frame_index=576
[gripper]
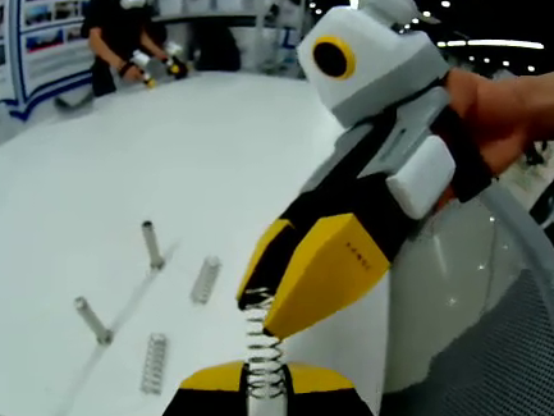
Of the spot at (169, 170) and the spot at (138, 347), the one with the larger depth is the spot at (169, 170).
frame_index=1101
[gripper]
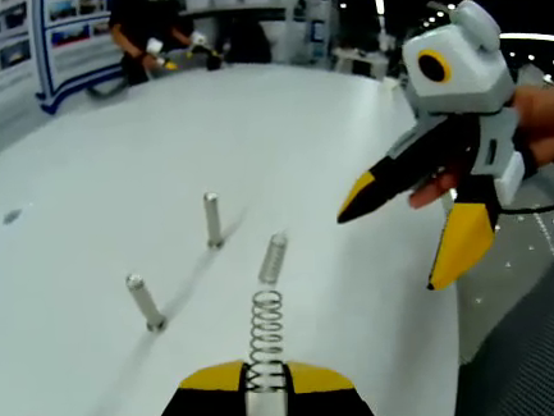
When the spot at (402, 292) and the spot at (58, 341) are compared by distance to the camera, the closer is the spot at (58, 341).
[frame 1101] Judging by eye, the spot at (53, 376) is 12.7 cm from the camera.
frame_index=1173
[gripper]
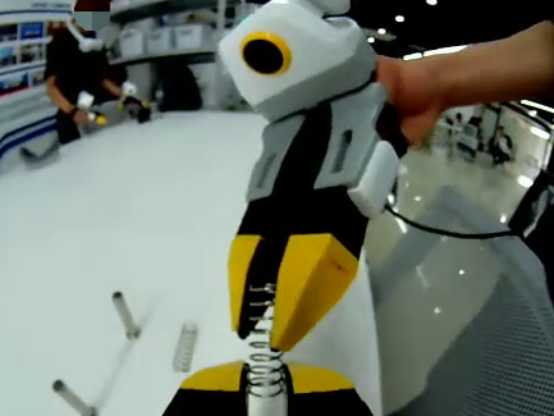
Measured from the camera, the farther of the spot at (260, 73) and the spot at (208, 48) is the spot at (208, 48).
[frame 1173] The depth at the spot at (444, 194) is 29.2 cm.
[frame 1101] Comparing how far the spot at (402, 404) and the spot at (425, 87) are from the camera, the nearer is the spot at (402, 404).
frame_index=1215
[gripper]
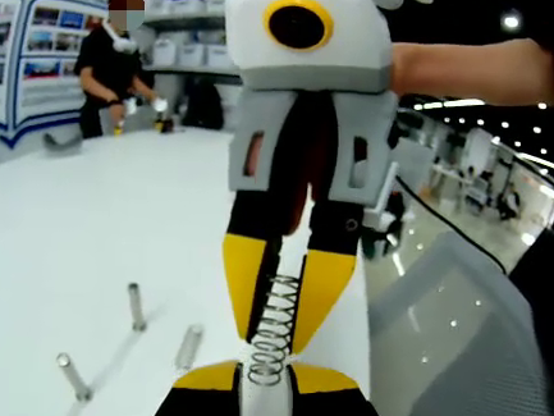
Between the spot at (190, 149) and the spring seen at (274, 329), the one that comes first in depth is the spring seen at (274, 329).
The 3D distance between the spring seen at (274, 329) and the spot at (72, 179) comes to 70.8 cm.
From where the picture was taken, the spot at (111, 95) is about 110.1 cm away.
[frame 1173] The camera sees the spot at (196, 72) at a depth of 212.0 cm.
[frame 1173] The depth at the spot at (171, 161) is 69.7 cm.
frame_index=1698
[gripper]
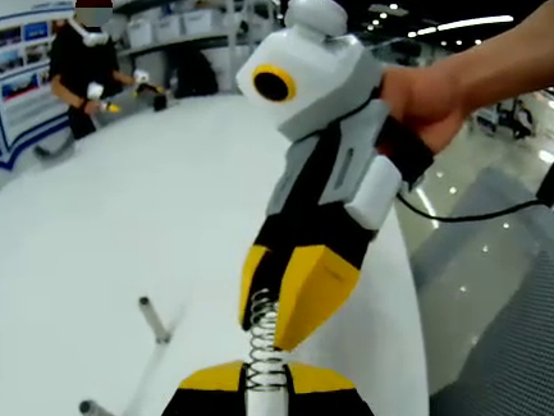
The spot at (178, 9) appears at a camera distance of 281.8 cm.
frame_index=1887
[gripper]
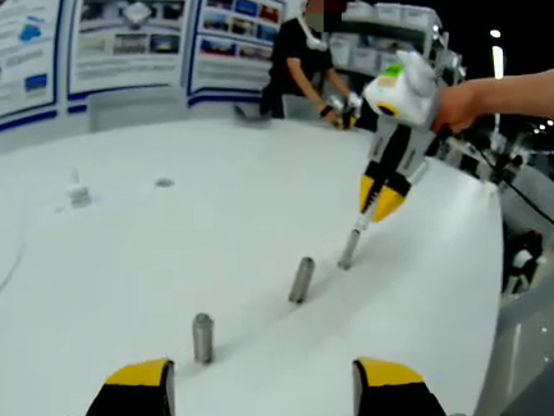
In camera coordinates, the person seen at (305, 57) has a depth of 133.1 cm.
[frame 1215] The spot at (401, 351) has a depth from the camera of 27.1 cm.
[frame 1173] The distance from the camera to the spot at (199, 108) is 215.0 cm.
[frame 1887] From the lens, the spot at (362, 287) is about 32.5 cm away.
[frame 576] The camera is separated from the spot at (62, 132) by 61.6 cm.
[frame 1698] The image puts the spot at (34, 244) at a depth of 33.6 cm.
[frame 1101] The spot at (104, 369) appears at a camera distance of 14.5 cm.
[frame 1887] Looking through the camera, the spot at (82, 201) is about 36.0 cm away.
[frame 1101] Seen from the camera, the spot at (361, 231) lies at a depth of 29.2 cm.
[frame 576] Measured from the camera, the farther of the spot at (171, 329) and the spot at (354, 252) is the spot at (171, 329).
